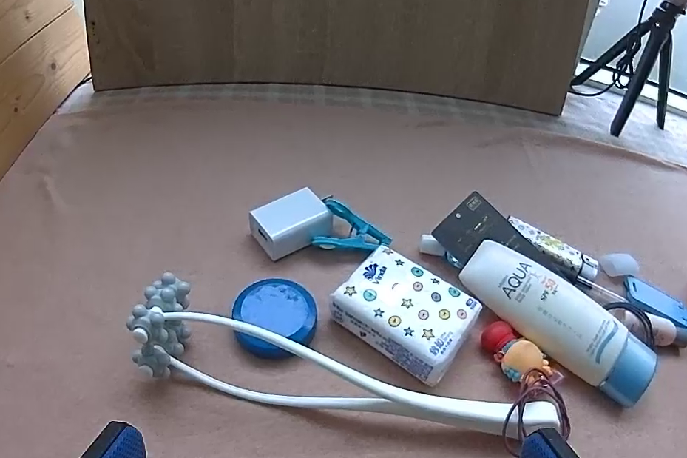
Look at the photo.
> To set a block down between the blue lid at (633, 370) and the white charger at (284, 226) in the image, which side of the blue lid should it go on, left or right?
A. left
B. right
A. left
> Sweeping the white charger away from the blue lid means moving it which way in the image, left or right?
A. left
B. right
A. left
